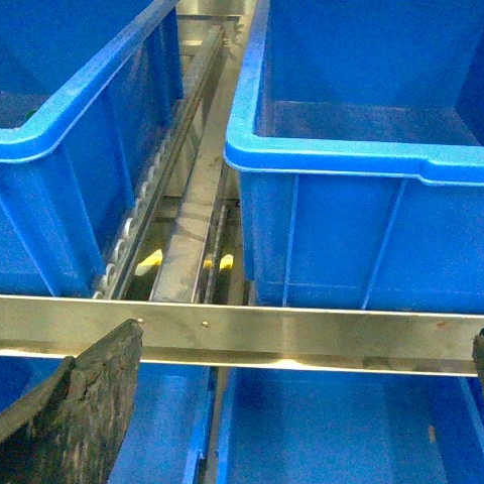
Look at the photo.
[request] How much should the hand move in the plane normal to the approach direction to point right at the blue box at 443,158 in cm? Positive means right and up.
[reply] (8.6, 0.3)
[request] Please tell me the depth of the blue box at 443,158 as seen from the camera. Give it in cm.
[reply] 21.5
